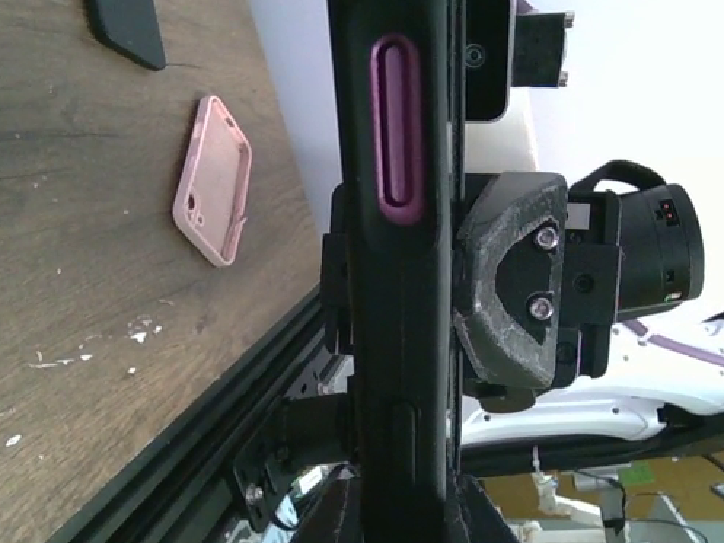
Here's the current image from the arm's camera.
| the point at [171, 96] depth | 489 mm |
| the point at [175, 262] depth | 444 mm |
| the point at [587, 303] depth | 190 mm |
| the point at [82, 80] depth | 390 mm |
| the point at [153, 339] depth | 399 mm |
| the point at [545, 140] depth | 700 mm |
